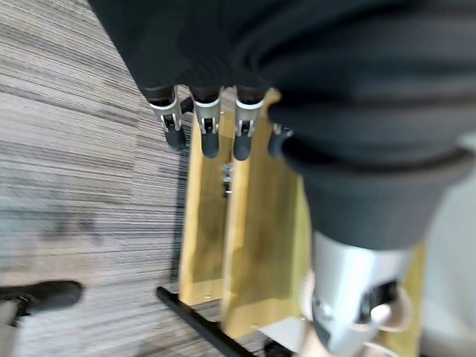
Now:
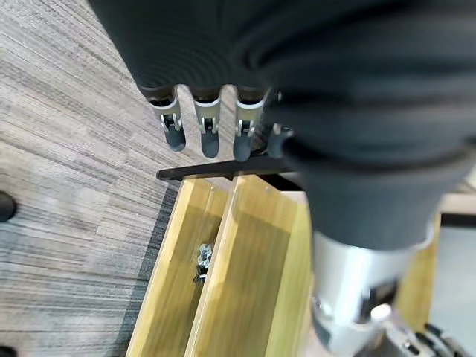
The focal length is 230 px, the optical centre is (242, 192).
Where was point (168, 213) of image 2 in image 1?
[187, 147]
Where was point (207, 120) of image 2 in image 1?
on the gripper
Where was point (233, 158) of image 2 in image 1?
[233, 91]
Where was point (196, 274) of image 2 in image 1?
[223, 190]
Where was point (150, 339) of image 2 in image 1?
[199, 244]
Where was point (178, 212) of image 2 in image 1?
[196, 141]
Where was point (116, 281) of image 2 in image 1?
[160, 209]
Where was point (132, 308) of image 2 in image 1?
[177, 229]
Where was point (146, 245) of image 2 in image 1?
[176, 178]
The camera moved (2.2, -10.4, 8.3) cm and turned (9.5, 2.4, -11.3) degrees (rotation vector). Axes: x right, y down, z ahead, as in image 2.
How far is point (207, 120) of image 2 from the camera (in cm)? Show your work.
Match in image 1: it moves with the camera, so can't triangulate
Depth by eye: about 14.4 cm
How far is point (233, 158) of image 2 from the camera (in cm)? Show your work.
Match in image 1: (233, 91)
Lens distortion: small
With the camera's turn undone = (233, 91) rotated by (-9.5, -2.4, 11.3) degrees = (239, 133)
Shift in y = 133 - 158 = -25 px
Pixels from centre = 133 - 192 = -59 px
Depth = (focal length * move down - pixels from centre * move ahead) / shift = (230 * (-10.4) - (-59) * 8.3) / (-25) = (-2392 - (-489.7)) / (-25) = -1902.3 / (-25) = 76.1 cm
